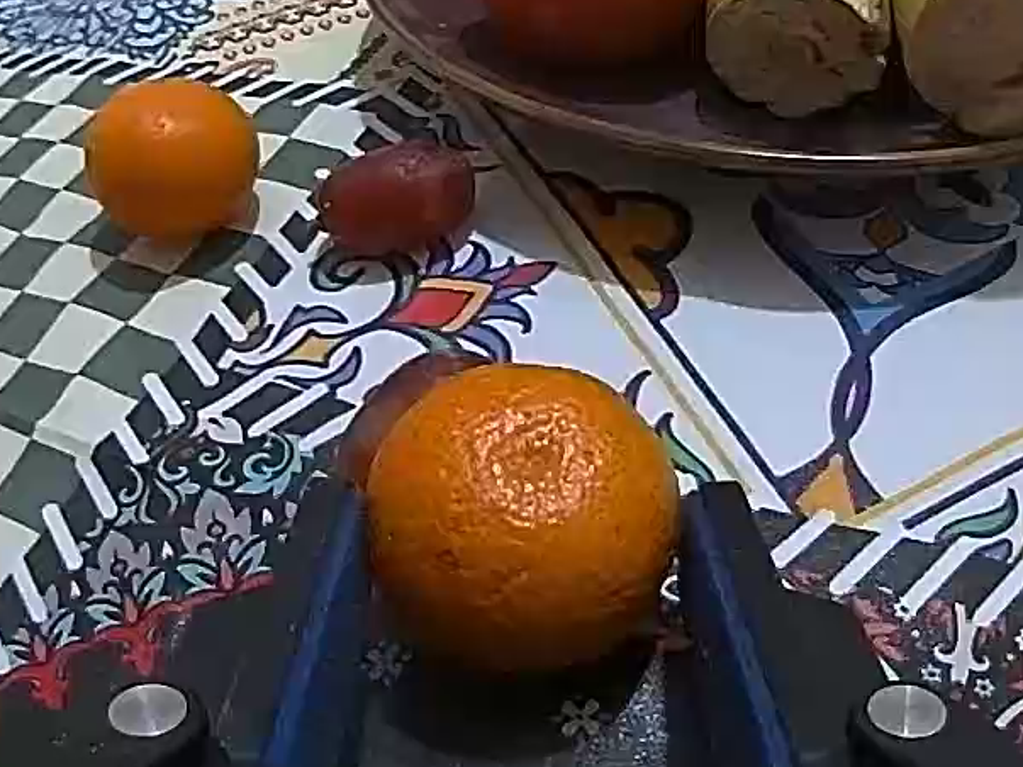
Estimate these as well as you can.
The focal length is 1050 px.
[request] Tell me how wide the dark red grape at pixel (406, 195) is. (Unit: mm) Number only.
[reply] 19
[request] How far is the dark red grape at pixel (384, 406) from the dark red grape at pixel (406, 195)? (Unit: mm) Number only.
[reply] 42
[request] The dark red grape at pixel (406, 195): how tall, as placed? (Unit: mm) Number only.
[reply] 16
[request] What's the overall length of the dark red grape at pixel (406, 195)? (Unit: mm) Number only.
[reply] 28
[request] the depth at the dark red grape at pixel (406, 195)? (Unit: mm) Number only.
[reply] 183
